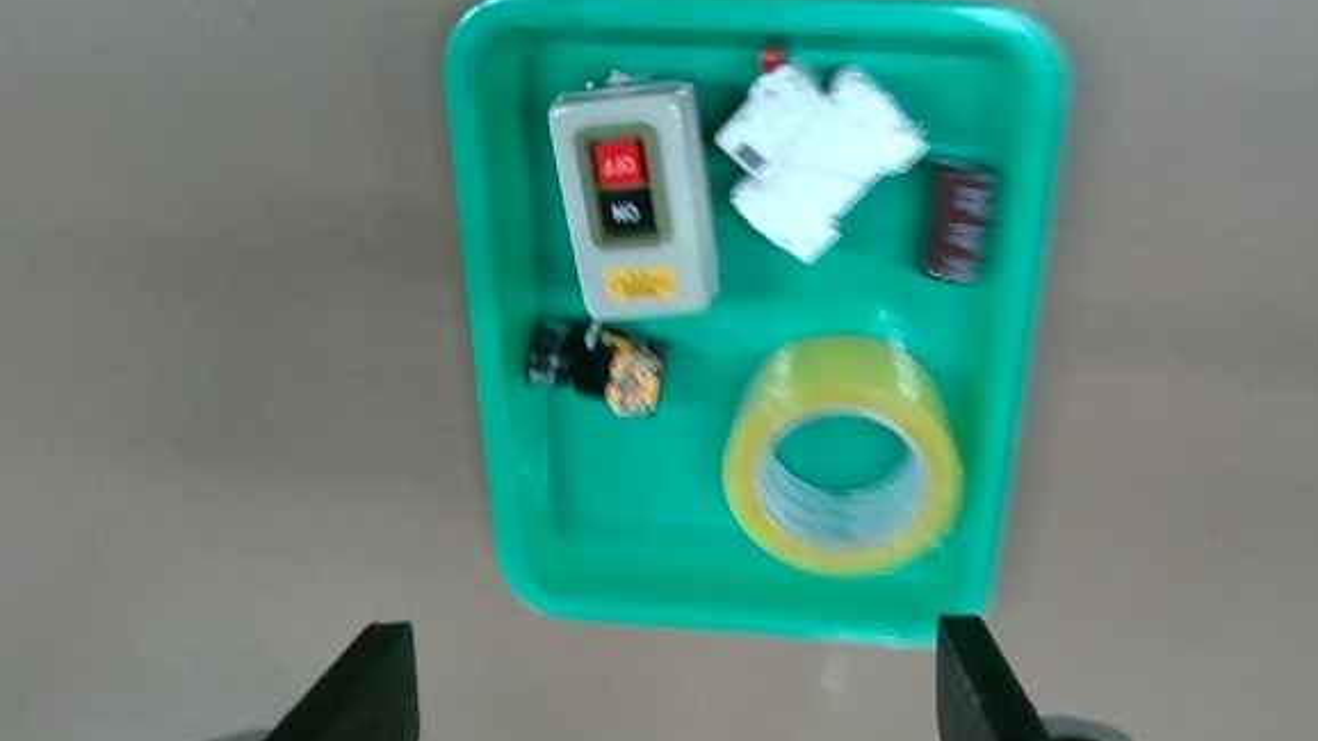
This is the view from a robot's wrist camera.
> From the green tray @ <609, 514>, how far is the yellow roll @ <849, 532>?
Straight line: 139 millimeters.
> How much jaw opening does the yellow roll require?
I'd estimate 108 millimeters.
